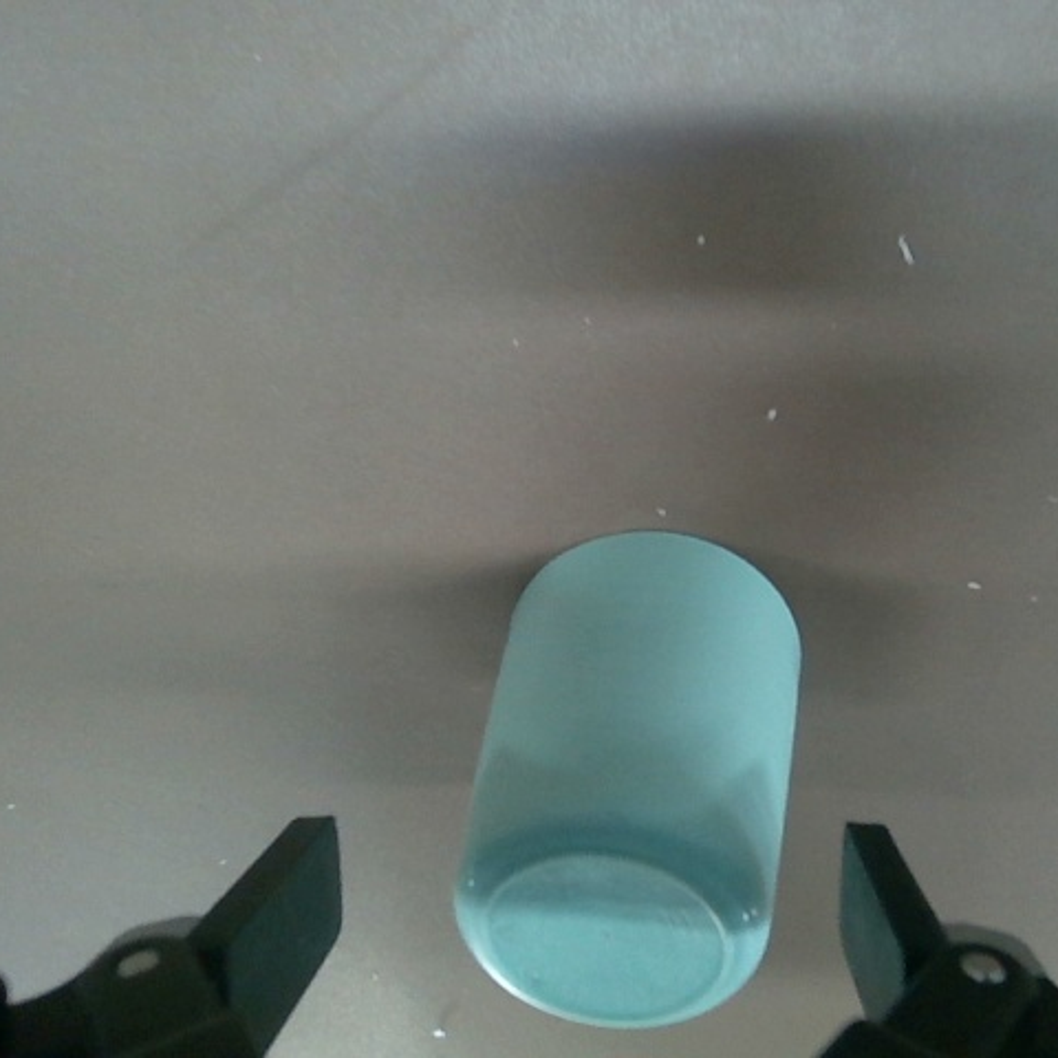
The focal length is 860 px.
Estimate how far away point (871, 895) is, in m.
0.126
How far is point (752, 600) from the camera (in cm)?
19.8
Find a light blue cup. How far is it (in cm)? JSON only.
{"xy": [618, 876], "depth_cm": 13.5}
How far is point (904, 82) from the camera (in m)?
0.154
